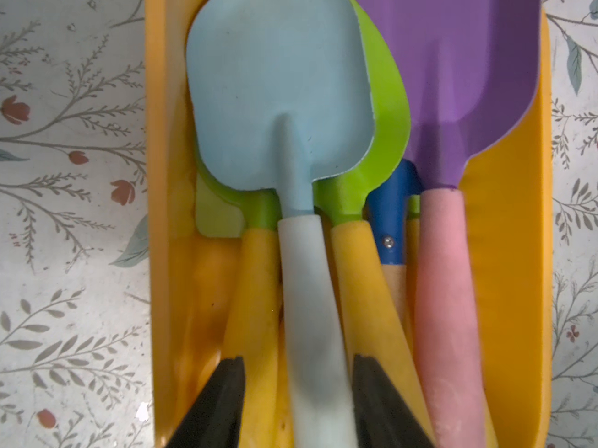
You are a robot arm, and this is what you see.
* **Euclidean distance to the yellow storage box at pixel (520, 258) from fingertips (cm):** 11.8
